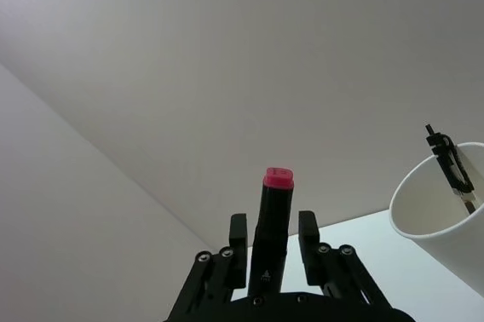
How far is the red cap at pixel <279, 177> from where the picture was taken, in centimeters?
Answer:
Close to 15.1 centimeters.
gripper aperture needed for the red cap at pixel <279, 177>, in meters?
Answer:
roughly 0.013 meters
